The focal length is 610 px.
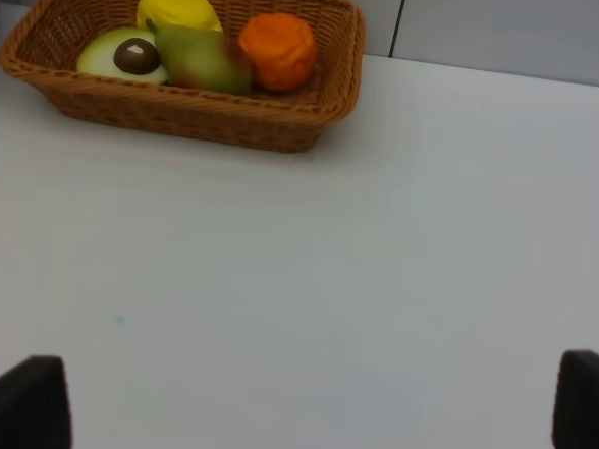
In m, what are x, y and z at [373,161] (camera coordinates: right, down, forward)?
(0.067, -0.057, 0.557)

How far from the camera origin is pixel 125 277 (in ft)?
1.466

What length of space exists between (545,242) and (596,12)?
0.260 m

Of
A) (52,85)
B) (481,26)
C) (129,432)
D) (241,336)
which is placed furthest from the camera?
(481,26)

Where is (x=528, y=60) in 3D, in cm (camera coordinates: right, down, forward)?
(24.1, -17.3, 65.5)

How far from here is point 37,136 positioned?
539mm

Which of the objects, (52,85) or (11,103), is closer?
(52,85)

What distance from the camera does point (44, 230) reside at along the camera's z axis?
0.469 meters

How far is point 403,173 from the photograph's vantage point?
0.549 metres

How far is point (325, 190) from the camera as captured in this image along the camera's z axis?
0.526 metres

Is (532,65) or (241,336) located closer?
(241,336)

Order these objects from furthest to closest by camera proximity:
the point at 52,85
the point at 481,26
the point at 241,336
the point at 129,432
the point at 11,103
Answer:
the point at 481,26, the point at 11,103, the point at 52,85, the point at 241,336, the point at 129,432

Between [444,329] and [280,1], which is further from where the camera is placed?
[280,1]

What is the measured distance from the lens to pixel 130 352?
406 millimetres

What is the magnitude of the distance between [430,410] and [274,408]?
0.100 meters

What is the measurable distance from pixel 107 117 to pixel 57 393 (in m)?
0.460

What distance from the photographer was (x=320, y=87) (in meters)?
0.601

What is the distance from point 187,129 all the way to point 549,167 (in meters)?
0.331

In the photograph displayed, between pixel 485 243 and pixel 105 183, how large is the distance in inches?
12.40

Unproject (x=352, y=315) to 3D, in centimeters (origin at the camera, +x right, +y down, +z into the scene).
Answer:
(3.9, 6.5, 44.2)

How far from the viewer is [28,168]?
51.2 cm

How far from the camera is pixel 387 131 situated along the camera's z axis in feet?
1.927

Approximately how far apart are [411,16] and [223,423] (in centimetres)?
45.3
